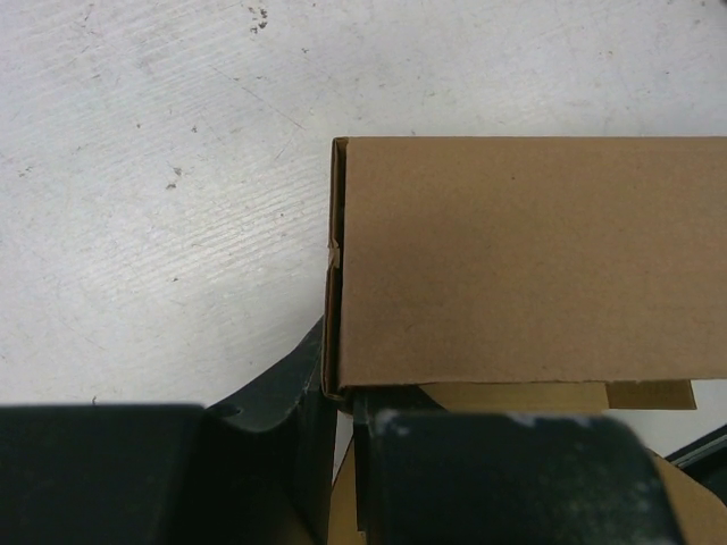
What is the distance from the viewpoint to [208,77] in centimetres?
19.3

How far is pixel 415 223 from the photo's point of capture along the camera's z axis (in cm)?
10.2

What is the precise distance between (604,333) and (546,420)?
0.068 meters

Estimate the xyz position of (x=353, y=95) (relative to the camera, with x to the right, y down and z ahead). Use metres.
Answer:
(-0.003, -0.082, 0.200)

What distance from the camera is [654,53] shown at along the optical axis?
0.714 ft

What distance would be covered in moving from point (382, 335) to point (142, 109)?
16.1cm

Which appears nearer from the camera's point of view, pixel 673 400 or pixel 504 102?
pixel 673 400

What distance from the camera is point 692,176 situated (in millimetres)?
104

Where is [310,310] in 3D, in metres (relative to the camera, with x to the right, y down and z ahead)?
(-0.022, 0.015, 0.199)

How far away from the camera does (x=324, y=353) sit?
0.102 m

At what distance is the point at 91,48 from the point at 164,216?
77 millimetres

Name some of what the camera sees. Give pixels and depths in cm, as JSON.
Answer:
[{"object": "paper box", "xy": [523, 261], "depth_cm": 9.7}]

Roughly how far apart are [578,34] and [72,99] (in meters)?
0.232

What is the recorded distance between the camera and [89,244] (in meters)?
0.188

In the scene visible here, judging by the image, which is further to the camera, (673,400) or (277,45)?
(277,45)

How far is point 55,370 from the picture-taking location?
0.187m

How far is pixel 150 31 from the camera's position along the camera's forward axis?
190 mm

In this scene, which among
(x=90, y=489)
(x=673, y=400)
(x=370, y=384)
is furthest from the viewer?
(x=673, y=400)
